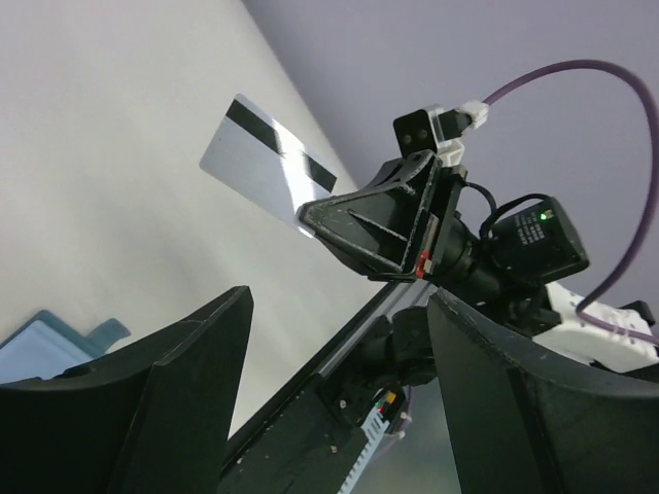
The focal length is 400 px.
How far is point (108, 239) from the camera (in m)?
0.405
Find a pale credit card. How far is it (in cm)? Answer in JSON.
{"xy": [252, 154], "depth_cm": 23.5}
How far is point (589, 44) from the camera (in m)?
0.581
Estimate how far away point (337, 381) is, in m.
0.526
